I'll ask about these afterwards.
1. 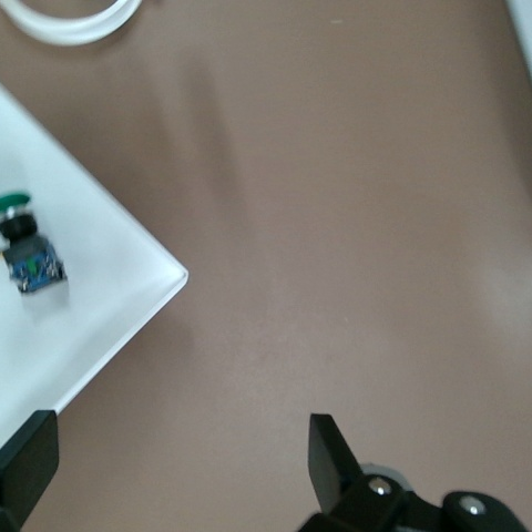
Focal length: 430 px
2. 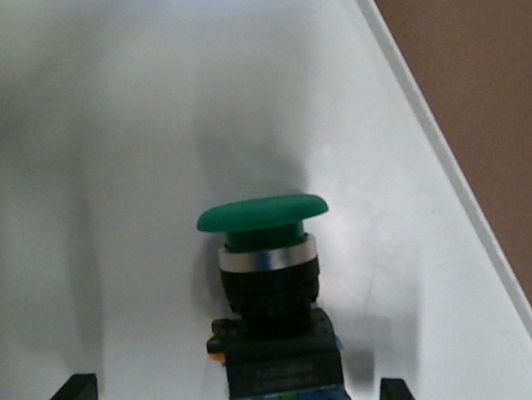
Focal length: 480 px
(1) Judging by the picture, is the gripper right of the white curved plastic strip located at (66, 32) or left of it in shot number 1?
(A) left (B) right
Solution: (B)
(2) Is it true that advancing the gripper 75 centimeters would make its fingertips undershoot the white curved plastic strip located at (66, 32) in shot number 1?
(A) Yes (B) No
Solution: (B)
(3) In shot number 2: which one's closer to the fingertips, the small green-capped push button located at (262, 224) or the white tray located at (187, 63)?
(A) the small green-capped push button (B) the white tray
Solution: (A)
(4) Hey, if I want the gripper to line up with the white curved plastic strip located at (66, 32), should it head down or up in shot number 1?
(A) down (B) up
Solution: (B)
